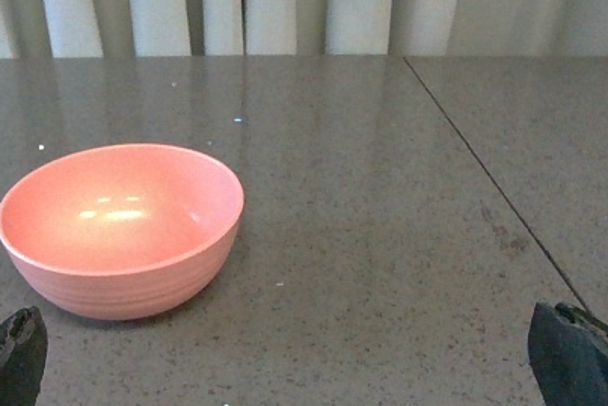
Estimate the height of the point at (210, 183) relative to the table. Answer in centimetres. 4.5
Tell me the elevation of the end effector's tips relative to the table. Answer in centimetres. 15.6
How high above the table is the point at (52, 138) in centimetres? 0.0
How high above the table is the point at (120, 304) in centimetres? 3.4
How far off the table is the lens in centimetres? 22.6
